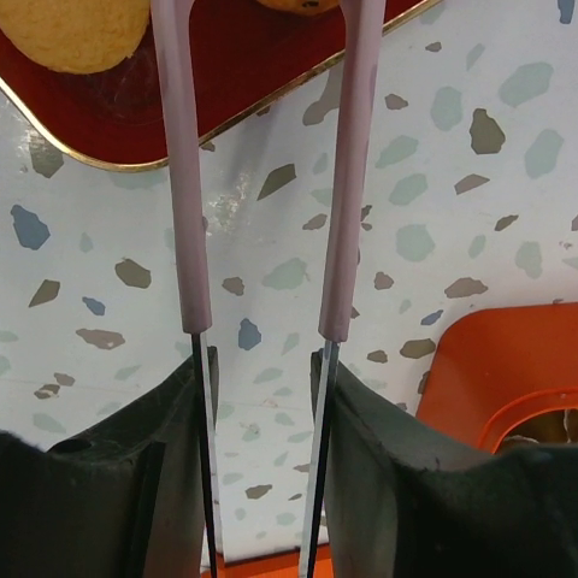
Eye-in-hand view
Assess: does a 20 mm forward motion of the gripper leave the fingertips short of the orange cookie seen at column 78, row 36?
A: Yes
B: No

A

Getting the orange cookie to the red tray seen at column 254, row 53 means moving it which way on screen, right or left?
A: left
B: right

B

